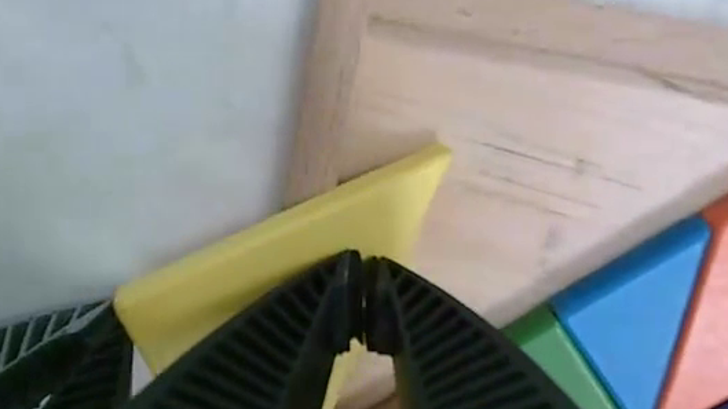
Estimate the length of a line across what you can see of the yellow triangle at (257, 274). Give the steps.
Actual size ≈ 6.3 cm
Endpoints: (129, 332), (433, 196)
Size in the image = √((433 − 129)² + (332 − 196)²) = 333 px
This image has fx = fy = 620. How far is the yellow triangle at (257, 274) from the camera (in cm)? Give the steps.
Distance = focal length × actual size / size in the image = 620 × 6.3 / 333 = 11.7 cm
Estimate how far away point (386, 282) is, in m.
0.11
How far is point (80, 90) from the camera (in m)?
0.12
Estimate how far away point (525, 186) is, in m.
0.13
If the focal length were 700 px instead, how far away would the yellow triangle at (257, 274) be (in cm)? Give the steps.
Distance = focal length × actual size / size in the image = 700 × 6.3 / 333 = 13.2 cm
